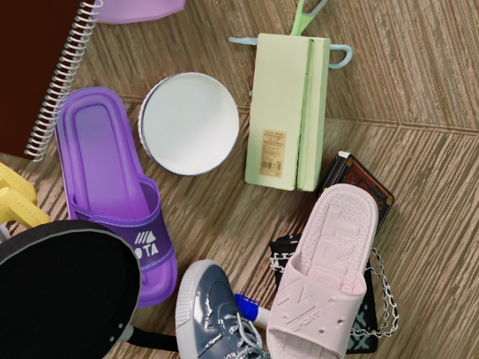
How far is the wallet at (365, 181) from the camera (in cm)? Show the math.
Edge pixels: (328, 171), (391, 208)
Actual span across the line of sight ≈ 9.3 cm
Apparent span = √((391 − 328)² + (208 − 171)²) = 73 px
Focal length ≈ 810 px
Depth = focal length × actual span / apparent span = 810 × 9.3 / 73 = 103.2 cm
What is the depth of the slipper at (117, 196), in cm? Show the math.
Edge pixels: (70, 93), (157, 304)
Actual span across the line of sight ≈ 25.6 cm
Apparent span = √((157 − 70)² + (304 − 93)²) = 228 px
Depth = focal length × actual span / apparent span = 810 × 25.6 / 228 = 90.9 cm
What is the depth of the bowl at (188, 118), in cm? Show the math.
Edge pixels: (188, 72), (188, 176)
Actual span across the line of sight ≈ 12.0 cm
Apparent span = 176 − 72 = 104 px
Depth = focal length × actual span / apparent span = 810 × 12.0 / 104 = 93.5 cm
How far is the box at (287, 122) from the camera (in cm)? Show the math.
Edge pixels: (293, 35), (281, 189)
Actual span across the line of sight ≈ 19.0 cm
Apparent span = √((293 − 281)² + (189 − 35)²) = 154 px
Depth = focal length × actual span / apparent span = 810 × 19.0 / 154 = 99.9 cm
